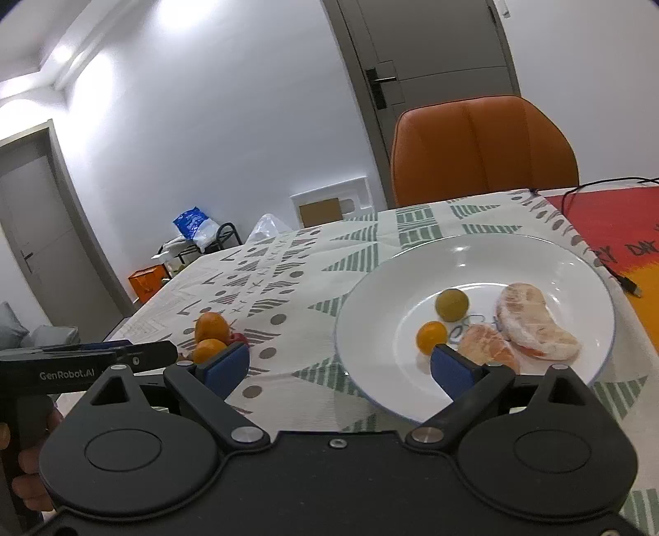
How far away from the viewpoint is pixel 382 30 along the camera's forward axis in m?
1.233

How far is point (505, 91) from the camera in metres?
1.257

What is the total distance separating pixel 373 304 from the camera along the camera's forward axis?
0.258 meters

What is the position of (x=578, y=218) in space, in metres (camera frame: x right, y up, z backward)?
(0.329, 0.074, -0.323)

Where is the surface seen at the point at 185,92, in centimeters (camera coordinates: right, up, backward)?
(-99.1, 116.9, -157.1)

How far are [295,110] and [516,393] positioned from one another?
178.6 centimetres

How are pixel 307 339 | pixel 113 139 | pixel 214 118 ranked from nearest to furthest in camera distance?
pixel 307 339 → pixel 214 118 → pixel 113 139

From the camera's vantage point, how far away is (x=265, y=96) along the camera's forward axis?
153.7cm

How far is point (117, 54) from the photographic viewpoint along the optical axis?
55.63 inches

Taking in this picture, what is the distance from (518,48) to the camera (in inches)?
40.14

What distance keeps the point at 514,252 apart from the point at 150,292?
9.055 ft

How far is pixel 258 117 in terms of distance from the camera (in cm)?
161.0

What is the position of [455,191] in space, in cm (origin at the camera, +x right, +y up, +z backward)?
(27.8, 19.3, -67.5)

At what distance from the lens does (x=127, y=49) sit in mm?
1394

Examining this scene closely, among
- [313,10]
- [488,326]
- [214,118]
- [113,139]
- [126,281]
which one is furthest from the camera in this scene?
[126,281]

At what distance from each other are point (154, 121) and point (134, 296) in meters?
1.658

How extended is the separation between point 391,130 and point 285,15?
0.935 m

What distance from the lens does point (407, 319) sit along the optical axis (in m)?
0.258

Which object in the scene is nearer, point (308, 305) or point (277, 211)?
point (308, 305)

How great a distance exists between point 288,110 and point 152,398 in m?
1.788

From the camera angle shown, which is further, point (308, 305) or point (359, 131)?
point (359, 131)

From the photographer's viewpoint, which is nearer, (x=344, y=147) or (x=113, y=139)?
(x=344, y=147)

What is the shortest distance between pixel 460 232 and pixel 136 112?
236.4 centimetres
